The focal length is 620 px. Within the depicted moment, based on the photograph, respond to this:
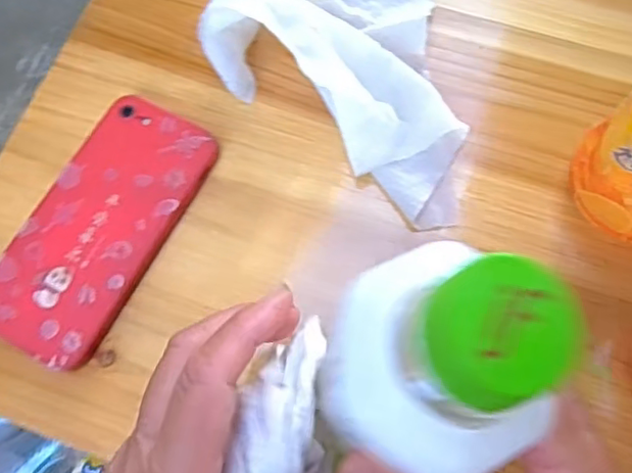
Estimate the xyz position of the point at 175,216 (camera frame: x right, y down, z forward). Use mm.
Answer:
(-73, -14, 339)

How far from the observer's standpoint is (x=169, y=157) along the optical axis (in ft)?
1.126

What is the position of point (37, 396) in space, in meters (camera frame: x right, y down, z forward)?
(-0.133, 0.073, 0.331)

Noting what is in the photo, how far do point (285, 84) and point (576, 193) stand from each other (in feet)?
0.567

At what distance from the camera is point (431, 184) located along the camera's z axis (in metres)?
0.327

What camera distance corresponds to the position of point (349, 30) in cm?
32.6

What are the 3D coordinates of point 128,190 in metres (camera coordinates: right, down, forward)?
(-0.098, -0.027, 0.341)

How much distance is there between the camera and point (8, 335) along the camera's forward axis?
0.331 m

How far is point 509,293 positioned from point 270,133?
24.7 cm

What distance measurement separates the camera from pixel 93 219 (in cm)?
33.9

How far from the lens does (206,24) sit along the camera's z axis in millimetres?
318

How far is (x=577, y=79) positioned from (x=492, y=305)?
0.851 feet

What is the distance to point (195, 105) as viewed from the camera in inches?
14.06

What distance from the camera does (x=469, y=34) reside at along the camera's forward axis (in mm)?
358

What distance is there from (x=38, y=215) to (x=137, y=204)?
5.3cm

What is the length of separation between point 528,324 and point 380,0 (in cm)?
28.7

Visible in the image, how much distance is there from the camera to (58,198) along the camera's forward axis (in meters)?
0.345

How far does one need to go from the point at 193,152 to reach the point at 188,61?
2.61 inches
